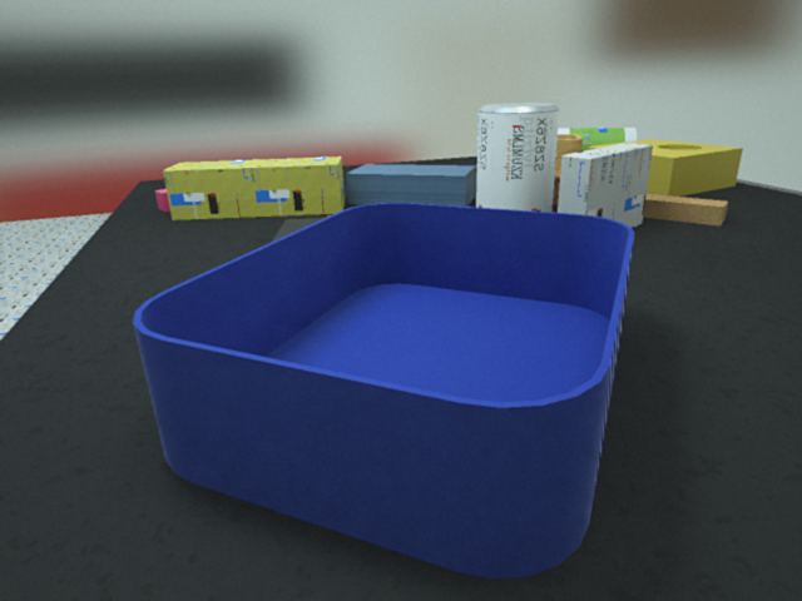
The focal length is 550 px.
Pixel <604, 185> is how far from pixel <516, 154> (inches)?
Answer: Around 3 inches
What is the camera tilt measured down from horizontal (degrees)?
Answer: Around 23 deg
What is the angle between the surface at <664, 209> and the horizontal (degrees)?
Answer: Around 90 deg
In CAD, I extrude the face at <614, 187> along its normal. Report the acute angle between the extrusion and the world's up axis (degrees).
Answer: Around 90 deg
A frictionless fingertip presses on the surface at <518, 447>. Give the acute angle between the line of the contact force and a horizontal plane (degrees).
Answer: Around 0 deg
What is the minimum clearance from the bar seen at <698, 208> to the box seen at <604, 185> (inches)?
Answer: Around 1 inch
